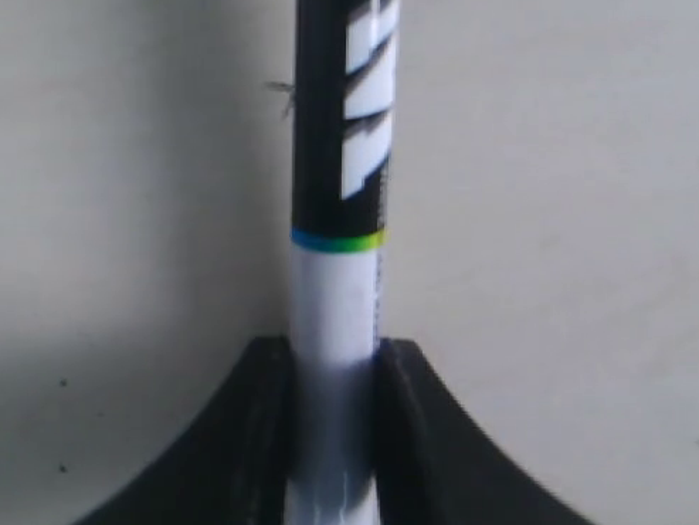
Range to the point at (177, 295), in centimetres? Digits only.
12.3
Depth comparison between the point at (135, 351) and the point at (297, 310): which is farther?
point at (135, 351)
The point at (343, 373) — depth, in centimetres? Digits only.
10.3
Depth estimate for the point at (637, 80), please. In centimetres, please. Digits only.
11.9
